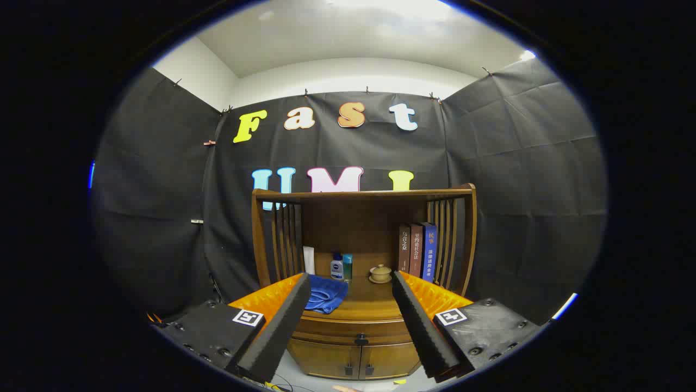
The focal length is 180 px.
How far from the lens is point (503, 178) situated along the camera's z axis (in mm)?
684

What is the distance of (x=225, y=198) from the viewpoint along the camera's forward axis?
1.001 meters

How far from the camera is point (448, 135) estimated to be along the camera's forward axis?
3.303 ft

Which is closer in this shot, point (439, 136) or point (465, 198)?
point (465, 198)

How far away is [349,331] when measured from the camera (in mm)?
368

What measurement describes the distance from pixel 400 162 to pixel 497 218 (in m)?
0.681

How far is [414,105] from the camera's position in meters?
1.030

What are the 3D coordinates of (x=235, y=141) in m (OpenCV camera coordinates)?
(-0.858, -0.527, 1.035)

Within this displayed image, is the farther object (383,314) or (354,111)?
(354,111)

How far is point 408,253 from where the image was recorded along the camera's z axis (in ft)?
1.720

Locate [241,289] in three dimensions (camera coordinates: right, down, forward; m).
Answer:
(-0.863, 0.777, 1.035)

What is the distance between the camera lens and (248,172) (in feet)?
3.363

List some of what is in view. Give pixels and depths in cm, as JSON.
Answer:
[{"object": "countertop", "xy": [369, 301], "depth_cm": 46.2}]

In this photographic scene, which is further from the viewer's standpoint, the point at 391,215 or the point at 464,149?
the point at 464,149

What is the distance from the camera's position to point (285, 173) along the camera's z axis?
3.340ft

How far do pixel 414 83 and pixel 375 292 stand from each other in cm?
161.6

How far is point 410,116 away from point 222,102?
1732mm

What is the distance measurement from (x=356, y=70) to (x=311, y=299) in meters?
1.739
